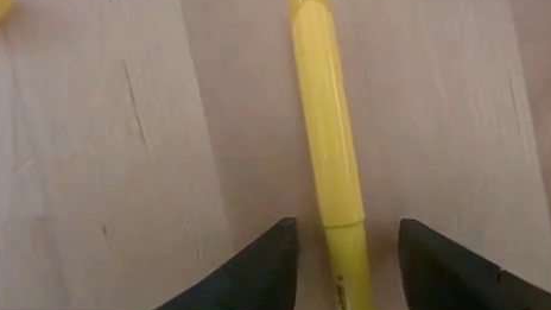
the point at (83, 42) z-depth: 10.1 centimeters
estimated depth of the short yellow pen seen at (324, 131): 9.3 centimeters
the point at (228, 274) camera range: 7.0 centimeters
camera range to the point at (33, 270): 9.9 centimeters
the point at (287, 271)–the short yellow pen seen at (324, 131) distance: 3.4 centimeters
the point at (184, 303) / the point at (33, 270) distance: 6.0 centimeters
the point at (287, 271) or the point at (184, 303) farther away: the point at (287, 271)
